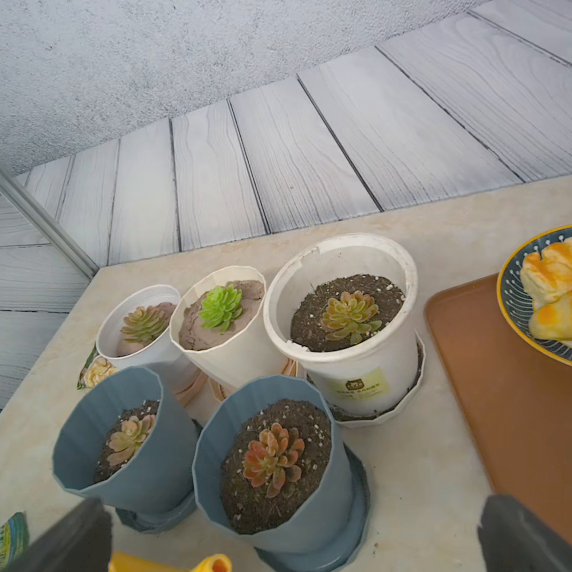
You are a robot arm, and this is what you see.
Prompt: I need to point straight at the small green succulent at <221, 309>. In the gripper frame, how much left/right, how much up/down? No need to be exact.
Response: Move the gripper 10cm to the left and 15cm down.

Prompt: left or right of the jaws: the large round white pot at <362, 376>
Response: Right.

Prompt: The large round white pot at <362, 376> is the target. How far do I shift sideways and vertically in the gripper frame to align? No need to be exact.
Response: Go 6cm to the right and 16cm down.

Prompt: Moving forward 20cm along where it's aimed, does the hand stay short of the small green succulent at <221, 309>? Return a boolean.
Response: true

